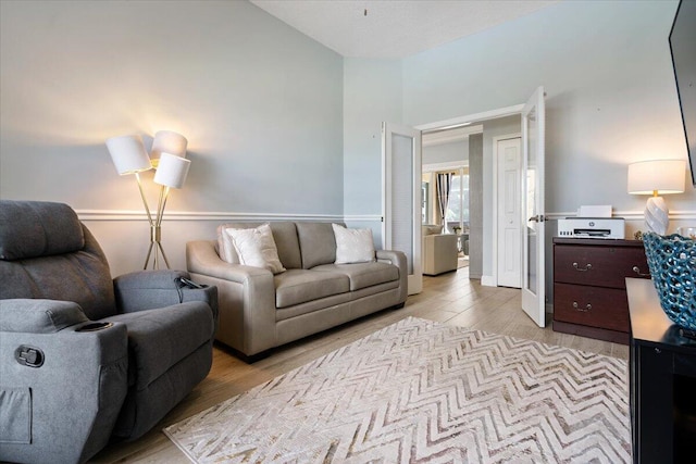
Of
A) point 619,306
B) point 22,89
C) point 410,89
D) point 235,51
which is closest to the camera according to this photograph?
point 22,89

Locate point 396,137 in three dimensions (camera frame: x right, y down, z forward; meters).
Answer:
(0.59, -1.15, 3.99)

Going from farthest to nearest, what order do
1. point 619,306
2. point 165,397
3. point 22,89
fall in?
point 619,306, point 22,89, point 165,397

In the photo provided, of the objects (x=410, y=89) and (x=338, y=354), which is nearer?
(x=338, y=354)

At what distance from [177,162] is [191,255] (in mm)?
724

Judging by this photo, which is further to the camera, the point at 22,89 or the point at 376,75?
the point at 376,75

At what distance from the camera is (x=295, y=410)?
1.60 m

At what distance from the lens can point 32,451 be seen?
1.12 metres

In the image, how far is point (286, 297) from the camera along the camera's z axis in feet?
7.52

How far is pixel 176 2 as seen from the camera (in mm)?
2695

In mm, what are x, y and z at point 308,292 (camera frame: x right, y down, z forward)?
(-295, 452, 2441)

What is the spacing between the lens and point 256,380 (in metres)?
1.92

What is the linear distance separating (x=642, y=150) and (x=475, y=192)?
2.67m

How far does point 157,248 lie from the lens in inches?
102

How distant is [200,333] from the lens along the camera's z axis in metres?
1.65

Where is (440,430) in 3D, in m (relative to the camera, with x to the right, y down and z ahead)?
(0.40, 0.87, 1.43)

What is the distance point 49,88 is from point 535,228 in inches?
152

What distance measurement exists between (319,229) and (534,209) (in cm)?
210

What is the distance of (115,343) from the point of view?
45.8 inches

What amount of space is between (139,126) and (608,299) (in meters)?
3.82

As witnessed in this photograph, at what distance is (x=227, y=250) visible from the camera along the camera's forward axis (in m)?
2.60

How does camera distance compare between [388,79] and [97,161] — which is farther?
[388,79]

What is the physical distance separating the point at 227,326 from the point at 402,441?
140 cm
